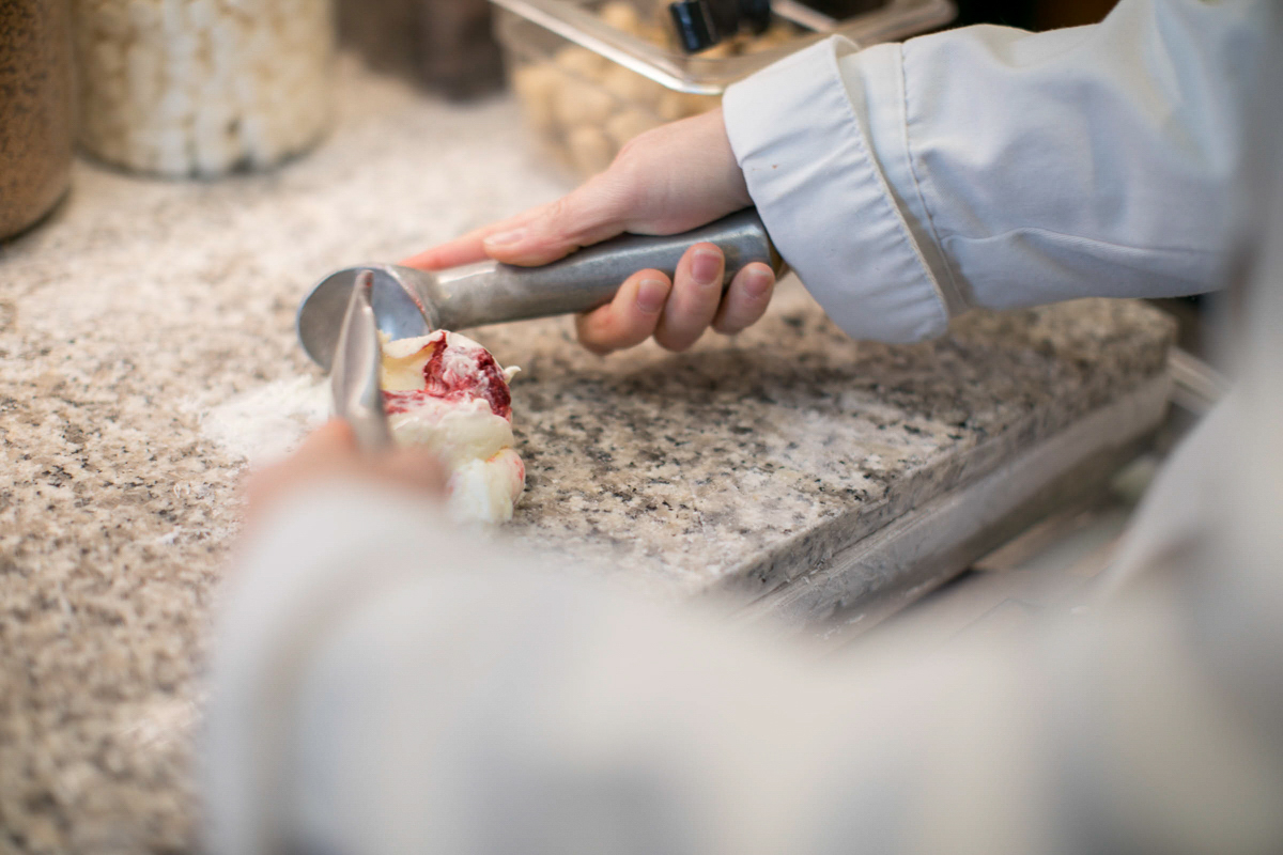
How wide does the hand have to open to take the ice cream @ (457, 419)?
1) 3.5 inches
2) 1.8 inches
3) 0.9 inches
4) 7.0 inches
2) 1.8 inches
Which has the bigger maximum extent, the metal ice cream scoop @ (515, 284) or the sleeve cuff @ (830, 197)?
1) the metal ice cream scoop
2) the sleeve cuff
1) the metal ice cream scoop
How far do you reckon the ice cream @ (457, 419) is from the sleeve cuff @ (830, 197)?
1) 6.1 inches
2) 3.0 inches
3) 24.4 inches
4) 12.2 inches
1) 6.1 inches
